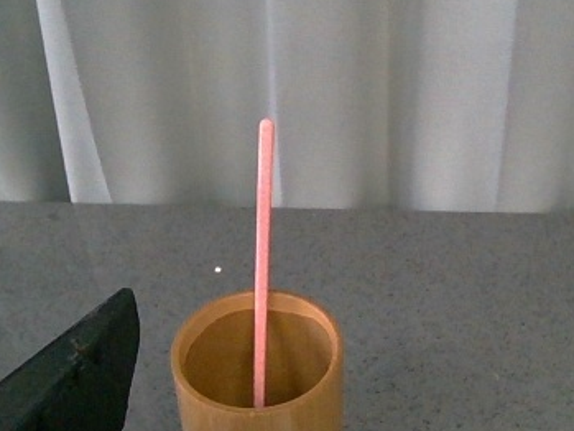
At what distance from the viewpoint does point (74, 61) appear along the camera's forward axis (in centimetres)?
57.2

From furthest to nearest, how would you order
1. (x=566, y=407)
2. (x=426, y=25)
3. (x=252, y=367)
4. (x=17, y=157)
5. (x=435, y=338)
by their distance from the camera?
(x=17, y=157)
(x=426, y=25)
(x=435, y=338)
(x=566, y=407)
(x=252, y=367)

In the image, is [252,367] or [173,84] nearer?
[252,367]

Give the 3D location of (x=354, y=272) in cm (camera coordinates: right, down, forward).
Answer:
(5.8, 4.8, 56.4)

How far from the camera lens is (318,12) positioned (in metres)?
0.53

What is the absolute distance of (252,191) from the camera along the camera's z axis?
2.264 feet

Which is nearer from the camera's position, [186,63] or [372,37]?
[372,37]

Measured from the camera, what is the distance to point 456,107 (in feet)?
1.88

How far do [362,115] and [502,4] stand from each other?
161 mm

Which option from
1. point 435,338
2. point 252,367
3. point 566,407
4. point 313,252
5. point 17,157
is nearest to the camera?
point 252,367

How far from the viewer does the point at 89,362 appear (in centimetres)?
8.9

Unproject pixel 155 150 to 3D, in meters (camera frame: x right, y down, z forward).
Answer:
(-0.126, -0.064, 0.644)

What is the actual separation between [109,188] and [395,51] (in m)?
0.31

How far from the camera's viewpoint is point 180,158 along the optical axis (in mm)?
662

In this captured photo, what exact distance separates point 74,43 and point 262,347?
1.139 ft

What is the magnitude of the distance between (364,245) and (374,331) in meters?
0.11

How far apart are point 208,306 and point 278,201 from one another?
0.32 metres

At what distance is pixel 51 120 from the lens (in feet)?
2.19

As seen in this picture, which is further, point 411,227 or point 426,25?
point 411,227

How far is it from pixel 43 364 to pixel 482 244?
54.2 centimetres

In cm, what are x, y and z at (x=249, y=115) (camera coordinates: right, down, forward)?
(-3.6, -9.8, 64.4)

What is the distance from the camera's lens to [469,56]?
540mm

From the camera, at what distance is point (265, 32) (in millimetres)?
549
